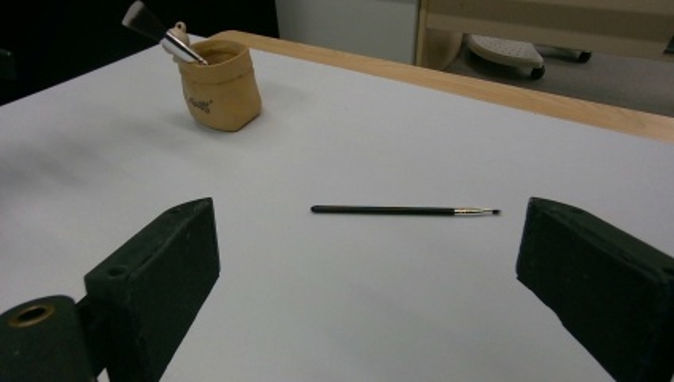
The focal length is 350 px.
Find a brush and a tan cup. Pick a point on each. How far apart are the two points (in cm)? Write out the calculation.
Brush: pixel (142, 21), depth ~ 30.2 cm
Tan cup: pixel (221, 93), depth ~ 35.2 cm
Difference in the image plane ~ 7.3 cm
Depth difference = 35.2 - 30.2 = 5.0 cm
Distance = sqrt(difference in the image plane**2 + depth difference**2) = sqrt(7.3**2 + 5.0**2) = 8.8 cm
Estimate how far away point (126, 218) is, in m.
0.293
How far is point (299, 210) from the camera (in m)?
0.289
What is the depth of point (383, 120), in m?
0.384
